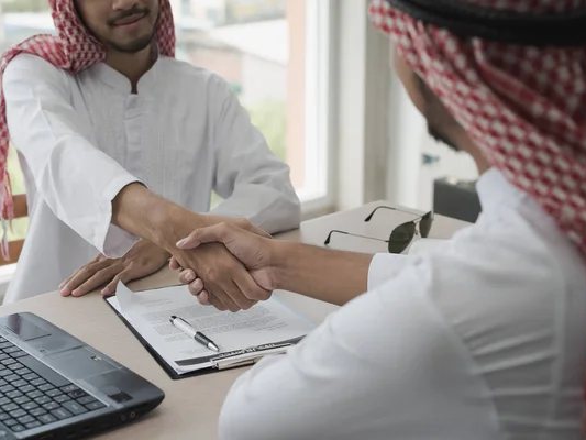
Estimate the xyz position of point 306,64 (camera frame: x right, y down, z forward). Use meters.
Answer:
(0.06, -0.72, 3.62)

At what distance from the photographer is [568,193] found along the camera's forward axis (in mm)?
727

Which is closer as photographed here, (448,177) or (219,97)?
(219,97)

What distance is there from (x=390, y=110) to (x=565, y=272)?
3026 millimetres

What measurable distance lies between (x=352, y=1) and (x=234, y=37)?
1.86 ft

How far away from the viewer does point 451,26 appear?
74 centimetres

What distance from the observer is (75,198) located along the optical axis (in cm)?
166

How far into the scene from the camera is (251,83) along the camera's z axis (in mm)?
3414

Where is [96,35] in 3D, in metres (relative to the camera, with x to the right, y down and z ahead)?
(-0.52, -0.49, 2.09)

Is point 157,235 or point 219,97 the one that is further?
point 219,97

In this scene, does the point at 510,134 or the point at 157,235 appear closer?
the point at 510,134

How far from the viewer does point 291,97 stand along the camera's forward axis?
3605 millimetres

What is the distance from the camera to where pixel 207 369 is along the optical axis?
48.6 inches

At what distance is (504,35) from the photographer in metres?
0.72

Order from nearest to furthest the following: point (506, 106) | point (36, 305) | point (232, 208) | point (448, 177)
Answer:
point (506, 106)
point (36, 305)
point (232, 208)
point (448, 177)

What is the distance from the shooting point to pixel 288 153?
366 centimetres

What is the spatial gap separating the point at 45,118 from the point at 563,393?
55.8 inches

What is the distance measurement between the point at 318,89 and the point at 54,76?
5.82ft

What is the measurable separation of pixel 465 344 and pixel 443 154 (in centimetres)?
285

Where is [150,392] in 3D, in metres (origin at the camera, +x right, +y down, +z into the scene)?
(-0.20, 0.24, 1.10)

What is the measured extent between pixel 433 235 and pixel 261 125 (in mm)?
1673

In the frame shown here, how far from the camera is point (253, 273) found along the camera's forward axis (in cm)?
150

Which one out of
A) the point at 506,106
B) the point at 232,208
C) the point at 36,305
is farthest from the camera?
the point at 232,208
